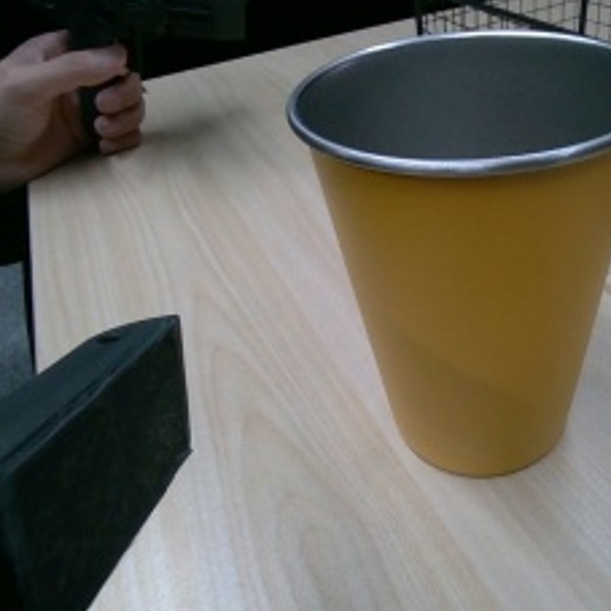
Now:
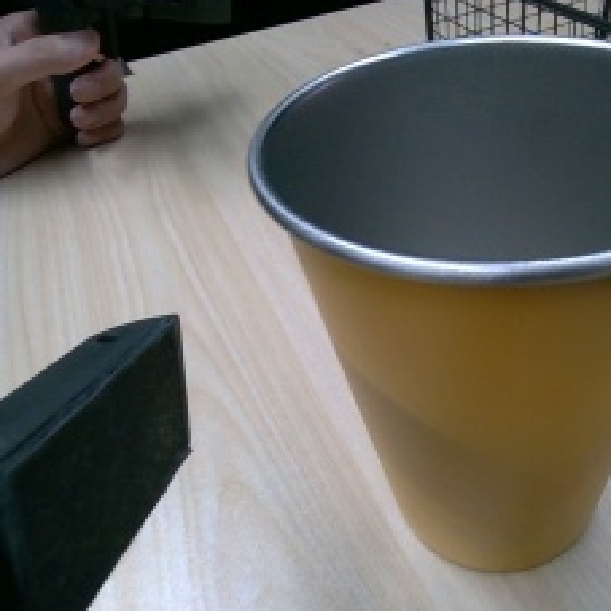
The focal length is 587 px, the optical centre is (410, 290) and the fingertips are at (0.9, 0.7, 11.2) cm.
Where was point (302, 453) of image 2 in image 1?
[313, 392]
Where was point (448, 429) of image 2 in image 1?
[439, 328]
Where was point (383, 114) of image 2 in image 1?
[388, 90]
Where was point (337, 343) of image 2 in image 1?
[351, 254]
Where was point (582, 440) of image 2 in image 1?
[548, 331]
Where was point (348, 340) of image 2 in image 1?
[360, 248]
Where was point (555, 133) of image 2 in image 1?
[526, 107]
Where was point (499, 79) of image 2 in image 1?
[479, 63]
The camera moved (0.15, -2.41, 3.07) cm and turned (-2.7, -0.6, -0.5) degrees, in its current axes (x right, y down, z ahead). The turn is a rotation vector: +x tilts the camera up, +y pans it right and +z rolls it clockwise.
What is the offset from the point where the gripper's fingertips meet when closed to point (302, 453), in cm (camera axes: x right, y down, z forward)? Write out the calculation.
In image 1: (313, 392)
Lens distortion: small
Corrected for the turn = (313, 392) rotated by (2.7, 0.6, 0.5) degrees = (319, 363)
Parallax in y = 363 - 453 = -90 px
Pixels from centre = 363 - 290 = 73 px
Depth = (focal length · move down - pixels from centre · move ahead) / parallax = (587 · (-2.41) - 73 · 3.07) / (-90) = (-1414.67 - 224.11) / (-90) = -1638.78 / (-90) = 18.2 cm
Right of the camera = (x - centre x) · depth / focal length = (302 - 410) · 18.2 / 587 = -3.3 cm
Down from the camera = (y - centre y) · depth / focal length = (453 - 290) · 18.2 / 587 = 5.1 cm
Offset = (right, down, depth) - fingertips = (-3.3, 5.1, 18.2) - (0.9, 0.7, 11.2) = (-4.2, 4.4, 7.0) cm
Between the fingers? no
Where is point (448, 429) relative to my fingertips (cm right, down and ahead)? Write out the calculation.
In image 1: (439, 328)
Lens distortion: small
Corrected for the turn = (439, 328) rotated by (2.7, 0.6, 0.5) degrees = (445, 301)
Parallax in y = 301 - 429 = -128 px
Pixels from centre = 301 - 290 = 11 px
Depth = (focal length · move down - pixels from centre · move ahead) / parallax = (587 · (-2.41) - 11 · 3.07) / (-128) = (-1414.67 - 33.77) / (-128) = -1448.44 / (-128) = 11.3 cm
Right of the camera = (x - centre x) · depth / focal length = (448 - 410) · 11.3 / 587 = 0.7 cm
Down from the camera = (y - centre y) · depth / focal length = (429 - 290) · 11.3 / 587 = 2.7 cm
Offset = (right, down, depth) - fingertips = (0.7, 2.7, 11.3) - (0.9, 0.7, 11.2) = (-0.2, 2.0, 0.1) cm
Between the fingers? no
